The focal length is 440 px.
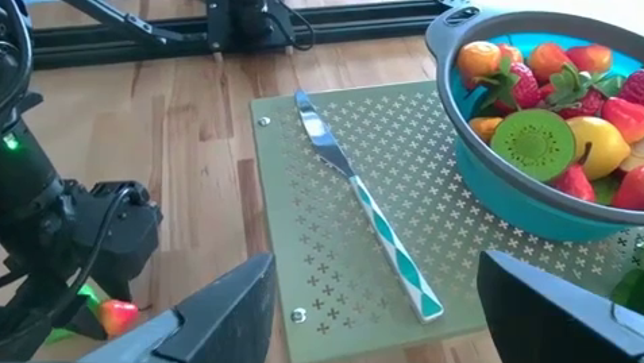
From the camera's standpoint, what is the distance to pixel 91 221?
32.7 cm

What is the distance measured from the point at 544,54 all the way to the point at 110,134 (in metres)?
0.501

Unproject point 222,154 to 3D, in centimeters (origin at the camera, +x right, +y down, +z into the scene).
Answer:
(-12.2, -3.3, 54.8)

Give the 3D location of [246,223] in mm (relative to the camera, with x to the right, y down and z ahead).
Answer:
(-82, 46, 485)

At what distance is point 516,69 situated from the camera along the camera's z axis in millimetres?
290

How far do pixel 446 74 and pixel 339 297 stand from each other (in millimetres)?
161

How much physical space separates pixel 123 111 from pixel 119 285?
302 millimetres

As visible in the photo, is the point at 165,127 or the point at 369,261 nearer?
the point at 369,261

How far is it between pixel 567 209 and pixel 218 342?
21.6 centimetres

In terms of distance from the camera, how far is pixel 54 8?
0.715 m

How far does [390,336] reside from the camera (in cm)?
25.7

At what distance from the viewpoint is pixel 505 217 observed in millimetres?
296

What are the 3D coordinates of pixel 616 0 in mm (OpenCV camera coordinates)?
(1704, -1048, 2453)

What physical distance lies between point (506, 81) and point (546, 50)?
64mm

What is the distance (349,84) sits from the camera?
25.09 inches

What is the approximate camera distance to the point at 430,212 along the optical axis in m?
0.315

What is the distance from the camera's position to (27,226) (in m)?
0.303

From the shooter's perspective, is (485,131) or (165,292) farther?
(165,292)

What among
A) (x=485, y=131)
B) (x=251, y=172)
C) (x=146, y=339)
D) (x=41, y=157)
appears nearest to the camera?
(x=146, y=339)

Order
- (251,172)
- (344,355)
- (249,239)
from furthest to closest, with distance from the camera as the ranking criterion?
(251,172)
(249,239)
(344,355)

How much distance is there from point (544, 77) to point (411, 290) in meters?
0.186

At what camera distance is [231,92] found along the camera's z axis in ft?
2.030

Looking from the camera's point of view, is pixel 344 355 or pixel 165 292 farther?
pixel 165 292
